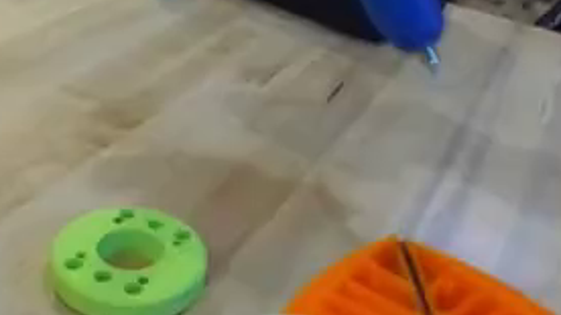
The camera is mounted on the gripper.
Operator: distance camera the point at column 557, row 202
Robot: approx. 578 millimetres
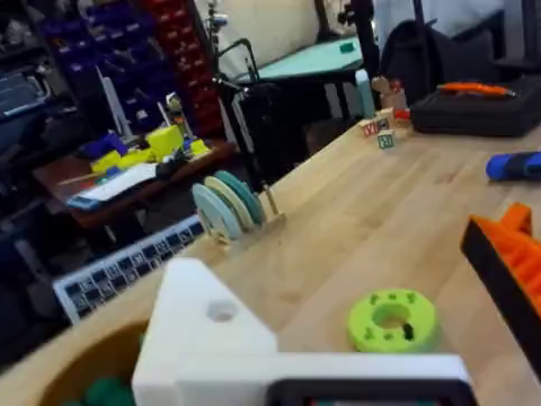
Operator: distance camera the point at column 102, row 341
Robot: approx. 399 millimetres
